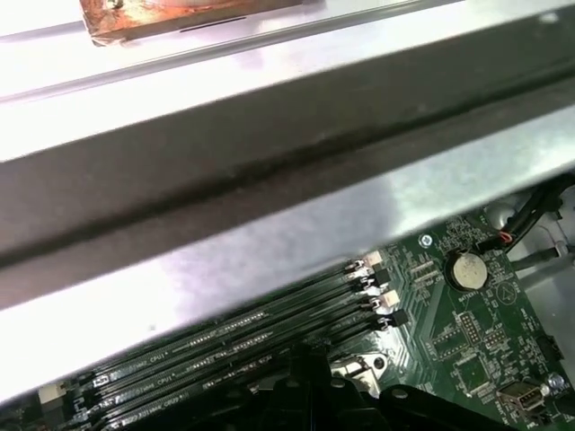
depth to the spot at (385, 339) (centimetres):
18.3
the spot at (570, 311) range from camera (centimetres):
21.7
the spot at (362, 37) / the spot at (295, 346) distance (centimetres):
21.0
